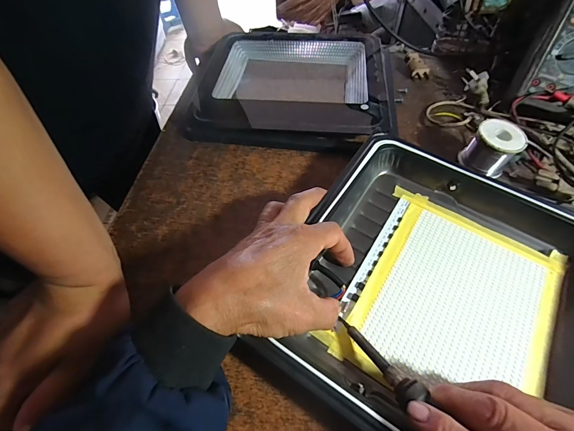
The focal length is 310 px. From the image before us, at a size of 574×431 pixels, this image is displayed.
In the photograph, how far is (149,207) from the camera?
346mm

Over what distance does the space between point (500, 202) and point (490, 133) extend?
0.08 m

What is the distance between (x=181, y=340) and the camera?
177 mm

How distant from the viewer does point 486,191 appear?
322 millimetres

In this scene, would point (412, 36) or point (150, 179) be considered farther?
point (412, 36)

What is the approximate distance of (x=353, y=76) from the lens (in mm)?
482

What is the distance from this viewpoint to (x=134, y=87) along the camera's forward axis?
0.50 meters

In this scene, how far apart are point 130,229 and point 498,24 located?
0.61 meters

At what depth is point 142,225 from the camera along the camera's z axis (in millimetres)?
330

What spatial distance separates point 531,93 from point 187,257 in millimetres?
477

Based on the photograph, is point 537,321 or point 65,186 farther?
point 537,321

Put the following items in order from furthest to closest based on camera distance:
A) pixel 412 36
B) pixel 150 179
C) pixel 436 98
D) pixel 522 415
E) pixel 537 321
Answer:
pixel 412 36 → pixel 436 98 → pixel 150 179 → pixel 537 321 → pixel 522 415

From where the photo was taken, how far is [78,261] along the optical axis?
0.23 m

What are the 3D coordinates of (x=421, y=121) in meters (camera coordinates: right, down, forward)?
(0.190, -0.133, 0.434)

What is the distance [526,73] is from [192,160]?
45.0 cm

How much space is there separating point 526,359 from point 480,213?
143 millimetres

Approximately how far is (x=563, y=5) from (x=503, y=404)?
467 millimetres

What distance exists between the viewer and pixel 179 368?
0.17 meters

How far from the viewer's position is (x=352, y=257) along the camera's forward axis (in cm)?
28.8

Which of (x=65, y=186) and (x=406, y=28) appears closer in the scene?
(x=65, y=186)

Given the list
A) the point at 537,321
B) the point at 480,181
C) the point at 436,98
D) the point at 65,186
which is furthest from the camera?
the point at 436,98

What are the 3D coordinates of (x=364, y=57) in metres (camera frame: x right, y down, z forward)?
(0.124, -0.254, 0.494)

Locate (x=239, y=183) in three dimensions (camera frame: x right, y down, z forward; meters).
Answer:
(-0.057, -0.038, 0.367)
